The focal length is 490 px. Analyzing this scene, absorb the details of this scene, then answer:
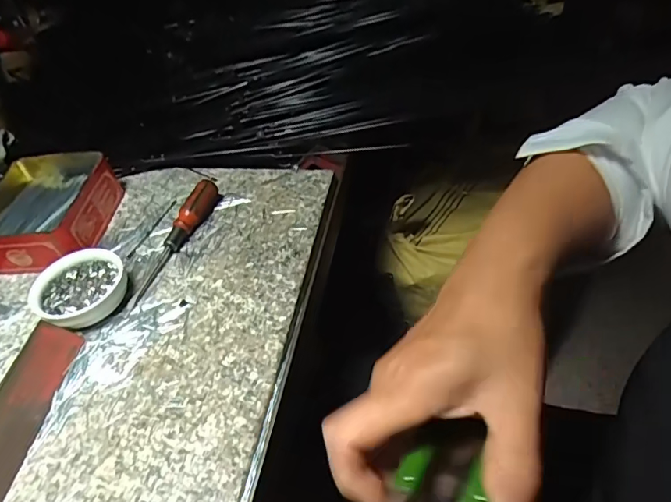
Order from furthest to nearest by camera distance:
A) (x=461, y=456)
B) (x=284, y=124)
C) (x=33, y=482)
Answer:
(x=284, y=124) → (x=33, y=482) → (x=461, y=456)

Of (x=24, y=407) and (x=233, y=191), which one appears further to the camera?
(x=233, y=191)

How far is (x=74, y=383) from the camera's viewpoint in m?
0.360

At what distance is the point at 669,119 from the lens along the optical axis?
289 mm

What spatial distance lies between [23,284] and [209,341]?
204 mm

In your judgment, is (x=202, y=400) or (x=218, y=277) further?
(x=218, y=277)

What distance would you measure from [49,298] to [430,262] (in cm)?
46.7

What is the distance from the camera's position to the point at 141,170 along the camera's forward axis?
0.554 m

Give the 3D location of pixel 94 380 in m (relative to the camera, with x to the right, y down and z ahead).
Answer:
(-0.177, 0.096, 0.363)

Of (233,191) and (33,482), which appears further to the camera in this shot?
(233,191)

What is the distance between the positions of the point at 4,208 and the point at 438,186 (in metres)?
0.600

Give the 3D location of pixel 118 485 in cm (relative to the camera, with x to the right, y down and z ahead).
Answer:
(-13.4, 14.5, 30.5)

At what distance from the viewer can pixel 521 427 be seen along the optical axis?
20.0 centimetres

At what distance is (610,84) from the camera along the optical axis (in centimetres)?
88.1

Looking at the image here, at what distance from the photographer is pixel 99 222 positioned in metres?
0.479

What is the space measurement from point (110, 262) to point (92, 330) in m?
0.060

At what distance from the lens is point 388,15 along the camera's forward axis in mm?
518

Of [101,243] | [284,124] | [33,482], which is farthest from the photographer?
[284,124]

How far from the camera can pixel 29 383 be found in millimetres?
352

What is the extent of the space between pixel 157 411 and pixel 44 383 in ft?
0.295

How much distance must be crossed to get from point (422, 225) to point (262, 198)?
1.060 feet

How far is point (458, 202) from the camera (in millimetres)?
792

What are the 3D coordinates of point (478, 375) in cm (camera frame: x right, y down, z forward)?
(6.2, 5.4, 21.2)
